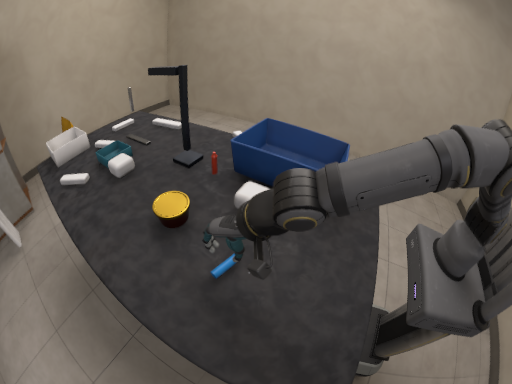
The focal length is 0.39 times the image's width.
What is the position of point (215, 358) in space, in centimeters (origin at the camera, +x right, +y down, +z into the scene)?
(-7.6, 31.1, 27.8)

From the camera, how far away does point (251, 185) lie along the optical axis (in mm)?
581

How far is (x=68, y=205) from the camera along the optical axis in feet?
1.630

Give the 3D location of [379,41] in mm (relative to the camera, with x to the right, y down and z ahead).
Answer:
(1536, -1872, 1654)

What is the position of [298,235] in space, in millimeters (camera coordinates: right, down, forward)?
(116, 119, 531)

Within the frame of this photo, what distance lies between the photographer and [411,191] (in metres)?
0.167

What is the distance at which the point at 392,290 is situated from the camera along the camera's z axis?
1141 millimetres

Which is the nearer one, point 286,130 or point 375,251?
point 375,251

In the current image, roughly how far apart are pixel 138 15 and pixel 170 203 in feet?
12.794

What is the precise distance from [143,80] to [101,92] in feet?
2.965

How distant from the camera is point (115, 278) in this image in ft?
1.192

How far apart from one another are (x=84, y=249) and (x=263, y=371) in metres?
0.535

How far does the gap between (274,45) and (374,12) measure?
1.488 metres

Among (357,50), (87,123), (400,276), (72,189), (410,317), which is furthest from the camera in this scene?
(87,123)

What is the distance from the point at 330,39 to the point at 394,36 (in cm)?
86.1

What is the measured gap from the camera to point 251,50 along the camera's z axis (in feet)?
8.179

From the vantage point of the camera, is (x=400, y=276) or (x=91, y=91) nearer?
(x=400, y=276)

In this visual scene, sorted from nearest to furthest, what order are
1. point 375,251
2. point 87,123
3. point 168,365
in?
point 375,251 → point 168,365 → point 87,123

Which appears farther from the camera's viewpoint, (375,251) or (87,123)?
(87,123)

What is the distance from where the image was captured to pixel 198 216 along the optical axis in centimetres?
54.8

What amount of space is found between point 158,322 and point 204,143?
2.455ft

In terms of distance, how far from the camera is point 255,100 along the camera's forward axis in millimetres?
2969

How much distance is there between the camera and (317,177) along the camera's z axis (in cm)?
22.2
